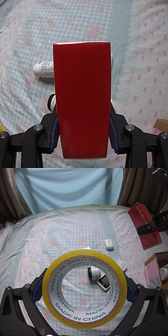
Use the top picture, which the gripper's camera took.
Find the true width of the red carton at (82, 96). (in centimeters)

4.0

Give the depth of the red carton at (82, 96) relative to the camera. (in centimeters)

8.5

Tell me the distance between the camera and the white bottle at (44, 70). (in centimeters)

34.0

